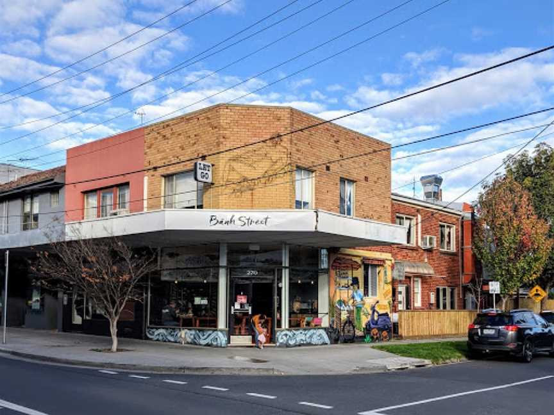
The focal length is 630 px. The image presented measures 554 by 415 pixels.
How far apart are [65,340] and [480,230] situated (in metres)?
20.6

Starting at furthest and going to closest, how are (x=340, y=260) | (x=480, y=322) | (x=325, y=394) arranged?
(x=340, y=260), (x=480, y=322), (x=325, y=394)

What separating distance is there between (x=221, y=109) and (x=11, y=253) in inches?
542

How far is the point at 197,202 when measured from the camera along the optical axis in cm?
2211

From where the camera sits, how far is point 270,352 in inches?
778

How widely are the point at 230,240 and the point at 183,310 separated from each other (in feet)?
10.9

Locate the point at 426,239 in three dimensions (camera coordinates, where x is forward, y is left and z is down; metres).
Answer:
(31.06, -7.31, 1.56)

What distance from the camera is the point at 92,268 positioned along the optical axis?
2052 centimetres

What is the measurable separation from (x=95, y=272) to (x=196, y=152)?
5514mm

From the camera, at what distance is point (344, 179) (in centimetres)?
2427

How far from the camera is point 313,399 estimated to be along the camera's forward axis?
11484 mm

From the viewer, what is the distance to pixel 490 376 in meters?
15.6

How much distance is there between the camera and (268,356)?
61.4 ft

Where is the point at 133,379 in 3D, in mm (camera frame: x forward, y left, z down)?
(13875, 3153, 3772)

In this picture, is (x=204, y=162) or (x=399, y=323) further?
(x=399, y=323)

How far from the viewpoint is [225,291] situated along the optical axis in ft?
70.5

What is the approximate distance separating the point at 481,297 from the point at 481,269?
153cm

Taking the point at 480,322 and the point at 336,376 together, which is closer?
the point at 336,376

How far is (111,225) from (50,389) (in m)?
9.57

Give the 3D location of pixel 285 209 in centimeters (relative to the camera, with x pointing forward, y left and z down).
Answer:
(1922, -24, 7)

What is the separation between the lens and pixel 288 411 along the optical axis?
1007 cm

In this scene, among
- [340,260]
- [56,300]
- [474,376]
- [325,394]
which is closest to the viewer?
[325,394]

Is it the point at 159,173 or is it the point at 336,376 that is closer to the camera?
the point at 336,376
